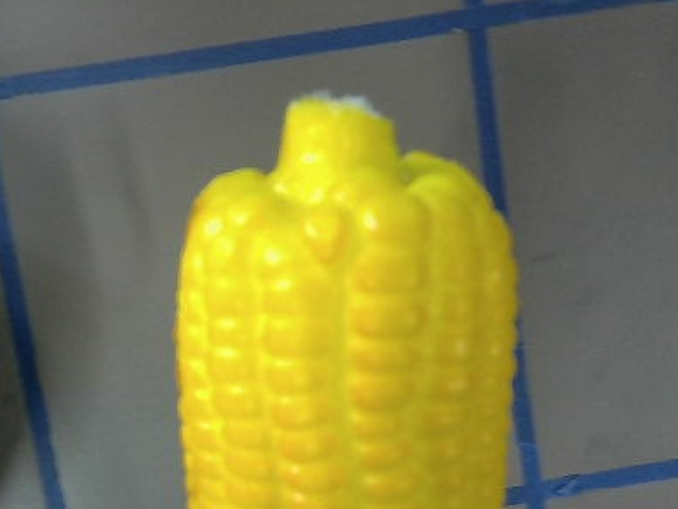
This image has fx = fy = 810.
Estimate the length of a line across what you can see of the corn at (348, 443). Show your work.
Physical size ≈ 4.4 cm
Opposite edges: (183, 443), (506, 443)
Size in the image = 506 - 183 = 323 px
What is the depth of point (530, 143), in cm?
39.7
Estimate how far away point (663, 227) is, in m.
0.407
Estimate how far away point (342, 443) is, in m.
0.097
